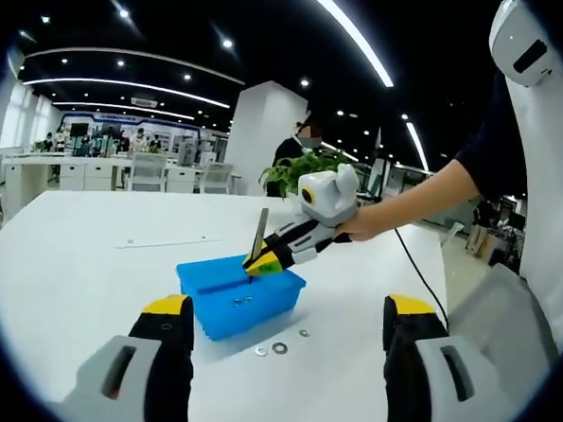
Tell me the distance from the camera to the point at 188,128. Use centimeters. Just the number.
537
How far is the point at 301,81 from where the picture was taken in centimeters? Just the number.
317
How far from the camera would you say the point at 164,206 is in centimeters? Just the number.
68
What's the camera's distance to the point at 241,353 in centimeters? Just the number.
19
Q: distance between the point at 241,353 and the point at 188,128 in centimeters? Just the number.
652
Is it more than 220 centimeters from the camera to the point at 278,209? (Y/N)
N
